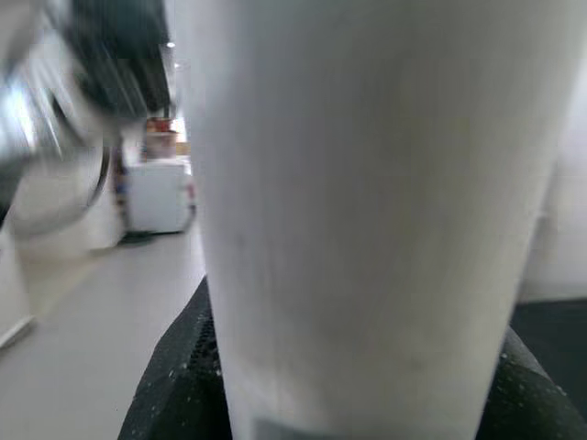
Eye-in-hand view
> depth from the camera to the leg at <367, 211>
Approximately 51 millimeters.
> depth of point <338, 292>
Approximately 56 millimeters.
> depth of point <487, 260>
Approximately 55 millimeters.
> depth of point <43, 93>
Approximately 200 millimeters.
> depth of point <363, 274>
Approximately 54 millimeters.
